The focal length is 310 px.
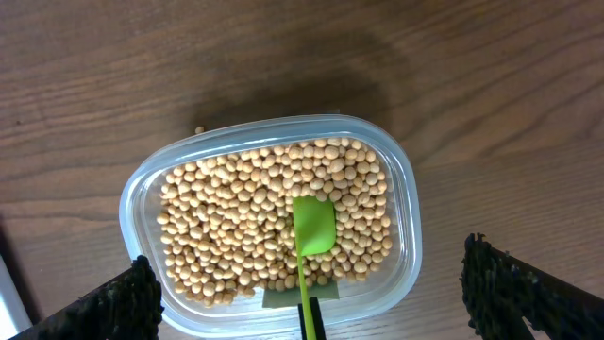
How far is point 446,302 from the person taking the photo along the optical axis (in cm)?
25.4

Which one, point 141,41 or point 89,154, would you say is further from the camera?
point 89,154

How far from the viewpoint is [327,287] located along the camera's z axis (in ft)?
0.625

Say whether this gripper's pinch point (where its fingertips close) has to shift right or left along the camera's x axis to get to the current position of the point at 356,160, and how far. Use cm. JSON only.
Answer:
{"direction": "right", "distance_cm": 3.2}

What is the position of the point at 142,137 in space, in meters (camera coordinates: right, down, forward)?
(-0.117, -0.023, 0.227)

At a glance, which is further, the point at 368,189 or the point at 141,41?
the point at 141,41

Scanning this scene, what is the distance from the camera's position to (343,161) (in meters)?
0.168

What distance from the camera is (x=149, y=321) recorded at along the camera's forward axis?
95mm

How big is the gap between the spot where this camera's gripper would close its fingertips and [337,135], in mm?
81

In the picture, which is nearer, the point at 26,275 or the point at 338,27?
the point at 338,27

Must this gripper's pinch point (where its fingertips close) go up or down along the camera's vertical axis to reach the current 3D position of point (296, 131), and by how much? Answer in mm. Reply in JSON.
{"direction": "up", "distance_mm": 53}

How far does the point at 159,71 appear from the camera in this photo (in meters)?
0.216

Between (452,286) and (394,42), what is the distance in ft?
0.645

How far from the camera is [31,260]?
0.838 ft

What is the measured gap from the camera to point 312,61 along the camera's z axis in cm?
21.1

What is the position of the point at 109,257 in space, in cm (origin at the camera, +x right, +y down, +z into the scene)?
(-15.8, 7.4, 25.3)

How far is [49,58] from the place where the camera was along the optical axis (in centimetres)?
21.6

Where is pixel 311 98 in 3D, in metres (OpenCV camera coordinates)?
(0.009, -0.049, 0.217)

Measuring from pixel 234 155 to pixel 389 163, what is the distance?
0.083 metres

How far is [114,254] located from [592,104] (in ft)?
1.243

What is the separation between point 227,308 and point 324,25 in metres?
0.194

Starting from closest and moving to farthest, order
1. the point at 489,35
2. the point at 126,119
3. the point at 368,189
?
the point at 368,189, the point at 489,35, the point at 126,119

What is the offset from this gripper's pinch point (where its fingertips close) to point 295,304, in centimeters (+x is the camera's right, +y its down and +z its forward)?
(-0.2, 5.0, 9.5)

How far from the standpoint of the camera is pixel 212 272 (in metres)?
0.192

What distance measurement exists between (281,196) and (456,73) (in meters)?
0.147

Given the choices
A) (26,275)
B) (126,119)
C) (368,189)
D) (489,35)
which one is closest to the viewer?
(368,189)

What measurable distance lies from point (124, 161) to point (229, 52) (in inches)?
4.54
